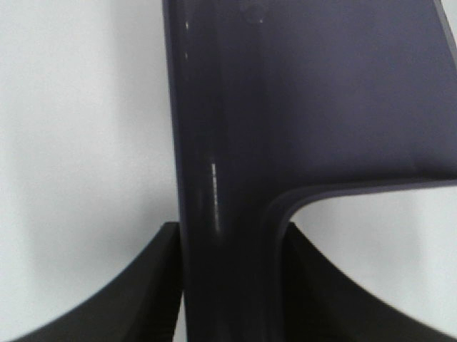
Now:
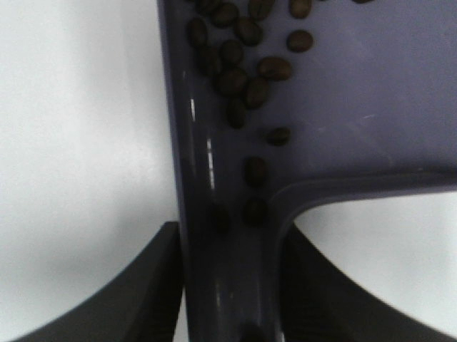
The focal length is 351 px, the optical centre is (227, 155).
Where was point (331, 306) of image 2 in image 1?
on the gripper
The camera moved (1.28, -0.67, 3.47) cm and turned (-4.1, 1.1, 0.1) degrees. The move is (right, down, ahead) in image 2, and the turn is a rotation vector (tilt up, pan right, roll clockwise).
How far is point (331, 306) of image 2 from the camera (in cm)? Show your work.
In image 1: it moves with the camera, so can't triangulate
Estimated depth ≈ 7.2 cm
